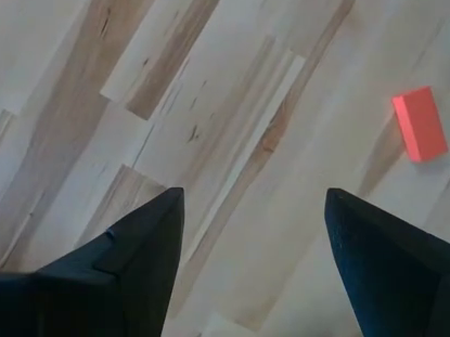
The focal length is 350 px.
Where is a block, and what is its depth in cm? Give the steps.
Pixel: (413, 103)
Endpoints: (410, 91), (431, 160)
Apparent span = √((431 − 410)² + (160 − 91)²) = 72 px
Real span ≈ 6.3 cm
Depth = focal length × real span / apparent span = 350 × 6.3 / 72 = 30.6 cm
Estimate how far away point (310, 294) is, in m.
0.317
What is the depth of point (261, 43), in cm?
29.5
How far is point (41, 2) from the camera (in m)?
0.268
